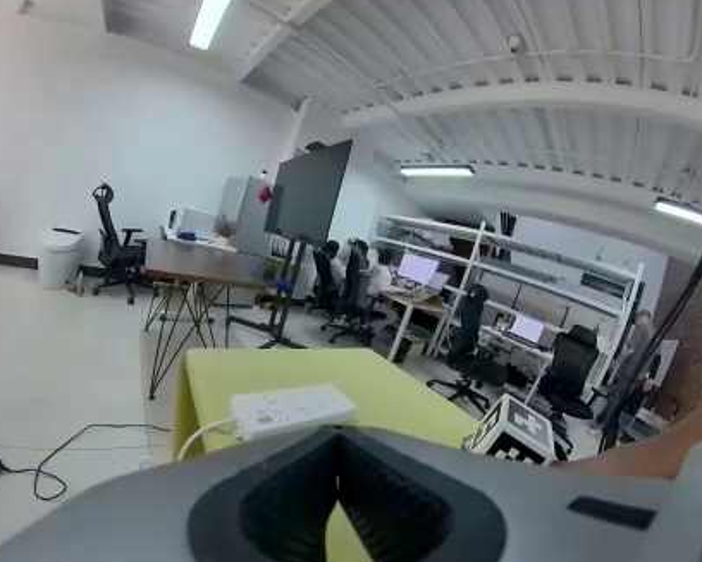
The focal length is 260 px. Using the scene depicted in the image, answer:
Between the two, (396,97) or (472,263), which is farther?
(472,263)

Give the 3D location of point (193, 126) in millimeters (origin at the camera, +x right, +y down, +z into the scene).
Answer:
(-1761, -1822, 2488)

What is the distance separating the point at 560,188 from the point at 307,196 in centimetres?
319.2

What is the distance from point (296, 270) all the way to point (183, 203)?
178.0cm

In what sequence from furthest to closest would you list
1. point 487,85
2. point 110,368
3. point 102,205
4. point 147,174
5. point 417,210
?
point 417,210 → point 147,174 → point 487,85 → point 102,205 → point 110,368

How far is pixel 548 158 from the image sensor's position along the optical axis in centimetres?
269.2

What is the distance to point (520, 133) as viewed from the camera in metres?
2.475

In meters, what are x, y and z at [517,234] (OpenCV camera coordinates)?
(3.829, -1.124, 5.519)

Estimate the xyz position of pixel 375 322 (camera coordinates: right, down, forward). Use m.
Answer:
(0.323, 0.526, 3.293)

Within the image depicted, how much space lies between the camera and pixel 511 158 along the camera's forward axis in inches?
121.94

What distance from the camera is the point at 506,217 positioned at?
580.9 centimetres

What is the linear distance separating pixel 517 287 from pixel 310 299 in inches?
142.39

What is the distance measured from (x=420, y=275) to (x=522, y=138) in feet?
6.892

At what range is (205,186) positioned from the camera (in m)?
2.767

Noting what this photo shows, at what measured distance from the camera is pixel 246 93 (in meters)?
2.763

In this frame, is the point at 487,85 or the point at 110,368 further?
the point at 487,85

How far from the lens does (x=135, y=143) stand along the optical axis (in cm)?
213.2

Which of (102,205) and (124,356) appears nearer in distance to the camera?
(124,356)

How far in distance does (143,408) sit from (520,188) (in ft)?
15.558

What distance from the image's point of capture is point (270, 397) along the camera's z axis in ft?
1.307

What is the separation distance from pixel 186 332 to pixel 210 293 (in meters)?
0.909

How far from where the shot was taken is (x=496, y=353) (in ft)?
7.502

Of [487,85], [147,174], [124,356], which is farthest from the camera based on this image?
[147,174]
